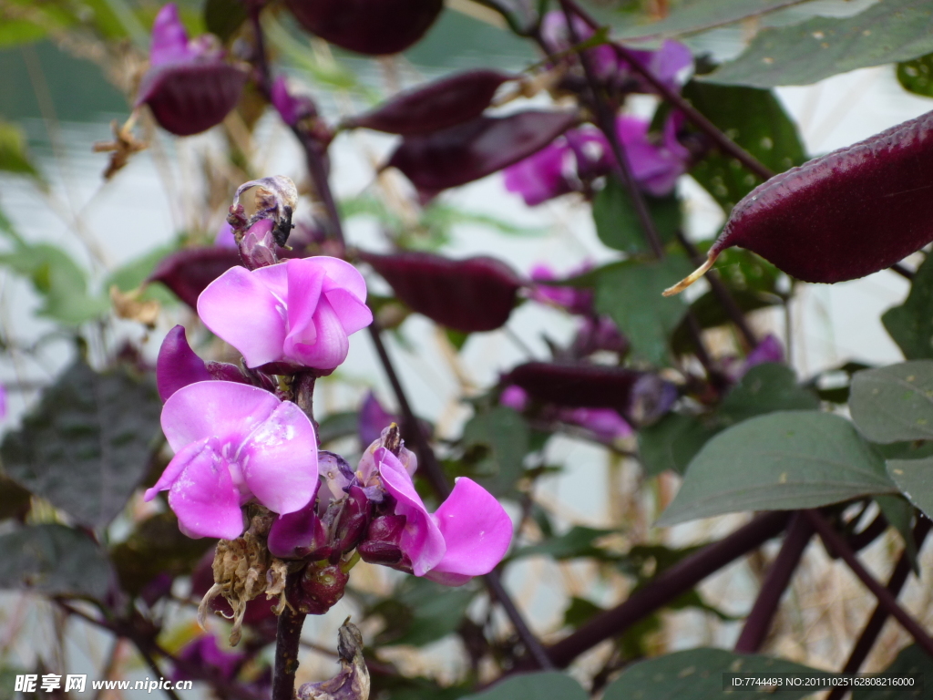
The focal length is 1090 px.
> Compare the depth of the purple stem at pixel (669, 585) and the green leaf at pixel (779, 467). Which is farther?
the purple stem
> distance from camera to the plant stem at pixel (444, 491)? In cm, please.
approximately 33.1 cm
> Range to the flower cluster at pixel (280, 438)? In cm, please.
approximately 19.7 cm
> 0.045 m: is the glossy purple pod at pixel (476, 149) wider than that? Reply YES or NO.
NO
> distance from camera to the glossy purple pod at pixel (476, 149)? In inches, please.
approximately 14.1 in
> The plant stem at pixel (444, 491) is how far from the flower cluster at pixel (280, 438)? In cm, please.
approximately 13.9 cm
